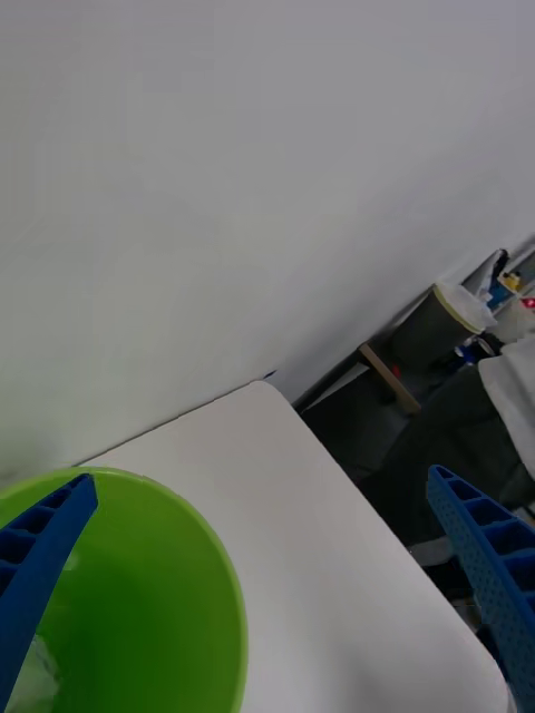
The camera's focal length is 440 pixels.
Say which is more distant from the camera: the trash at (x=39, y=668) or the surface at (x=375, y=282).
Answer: surface at (x=375, y=282)
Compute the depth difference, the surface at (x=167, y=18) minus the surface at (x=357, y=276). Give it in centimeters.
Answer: -49.5
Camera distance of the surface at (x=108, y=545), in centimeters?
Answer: 31.2
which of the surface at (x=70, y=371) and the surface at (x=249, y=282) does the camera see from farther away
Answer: surface at (x=249, y=282)
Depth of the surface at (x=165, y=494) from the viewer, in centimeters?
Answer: 27.2
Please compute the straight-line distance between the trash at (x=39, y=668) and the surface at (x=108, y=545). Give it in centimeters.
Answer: 13.7
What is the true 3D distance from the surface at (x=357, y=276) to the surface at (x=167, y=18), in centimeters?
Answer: 52.4
